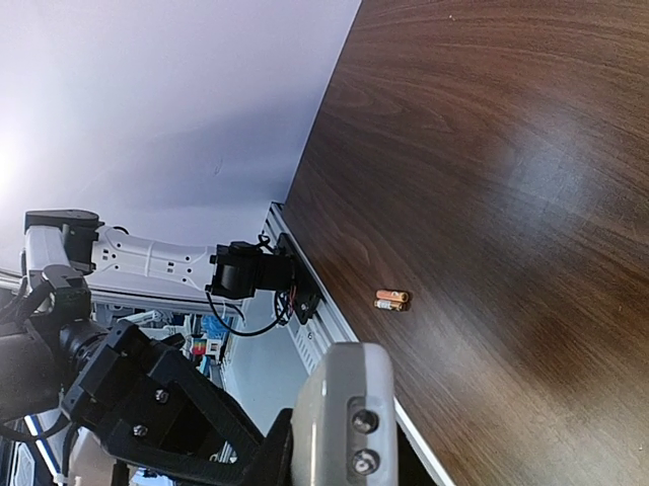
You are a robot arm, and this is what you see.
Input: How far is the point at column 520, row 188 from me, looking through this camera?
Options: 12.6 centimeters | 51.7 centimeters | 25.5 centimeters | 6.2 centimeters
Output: 25.5 centimeters
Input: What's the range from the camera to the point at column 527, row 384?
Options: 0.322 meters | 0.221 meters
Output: 0.221 meters
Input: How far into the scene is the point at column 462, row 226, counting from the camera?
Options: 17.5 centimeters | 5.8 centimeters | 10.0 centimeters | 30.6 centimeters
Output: 30.6 centimeters
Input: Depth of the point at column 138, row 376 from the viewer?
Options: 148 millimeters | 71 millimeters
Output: 148 millimeters
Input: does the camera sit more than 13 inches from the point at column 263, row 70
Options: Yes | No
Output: Yes
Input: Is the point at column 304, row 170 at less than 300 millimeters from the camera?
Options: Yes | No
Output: No
